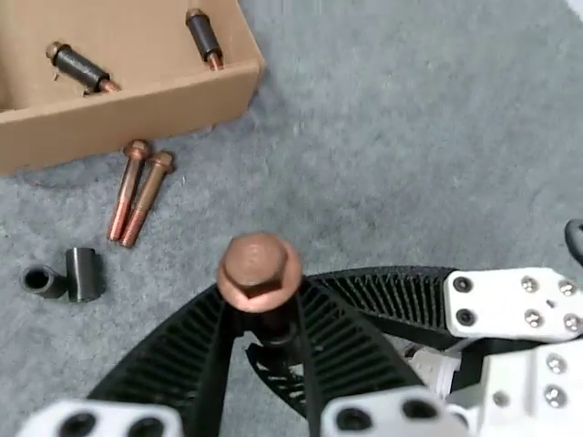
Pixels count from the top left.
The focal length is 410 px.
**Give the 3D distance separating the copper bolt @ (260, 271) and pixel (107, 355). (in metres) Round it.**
Roughly 0.20 metres.

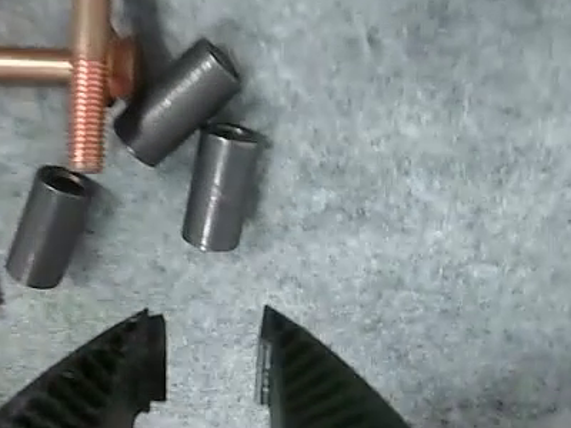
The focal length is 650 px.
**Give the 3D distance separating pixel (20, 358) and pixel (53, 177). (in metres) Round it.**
Roughly 0.07 metres.

